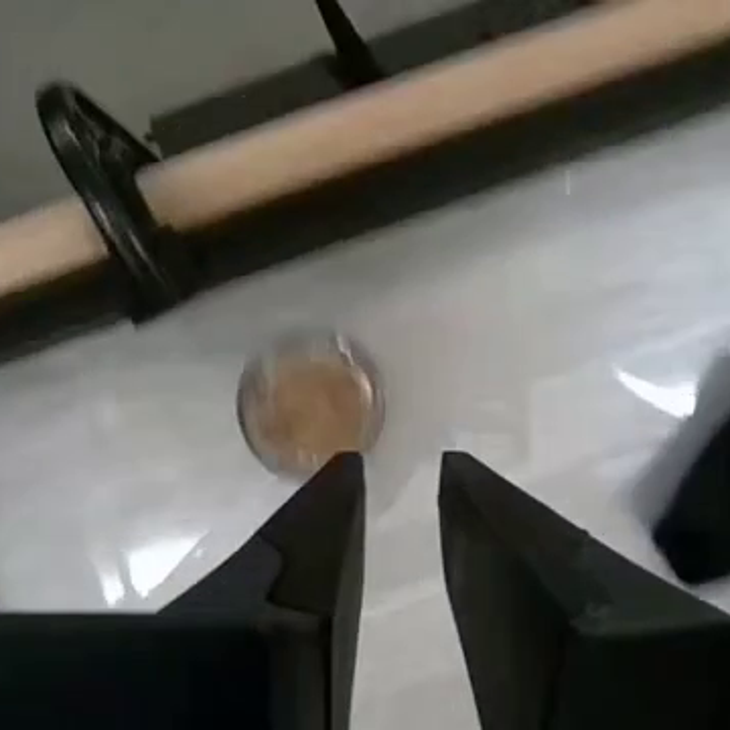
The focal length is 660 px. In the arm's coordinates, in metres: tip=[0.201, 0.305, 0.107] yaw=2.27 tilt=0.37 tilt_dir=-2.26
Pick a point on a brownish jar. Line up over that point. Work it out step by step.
Brownish jar: at (309, 402)
Where the gripper would land: (403, 430)
Error right in the image ≈ -0.025 m
Error up in the image ≈ 0.012 m
Image right, in the arm's axes = (cos(yaw), sin(yaw)) = (cos(2.27), sin(2.27)) = (-0.644, 0.765)
Image up, in the arm's axes = (-sin(yaw), cos(yaw)) = (-0.765, -0.644)
Move = error right × image right + error up × image up = -0.025 × (-0.644, 0.765) + 0.012 × (-0.765, -0.644) = (0.007, -0.027) m
Target = tip + move = (0.201, 0.305) + (0.007, -0.027) = (0.208, 0.278) m
Distance to move = √(0.007² + (-0.027)²) = 0.028 m
Lined up already (within 0.02 m)? 0.028 ≥ 0.02, so no
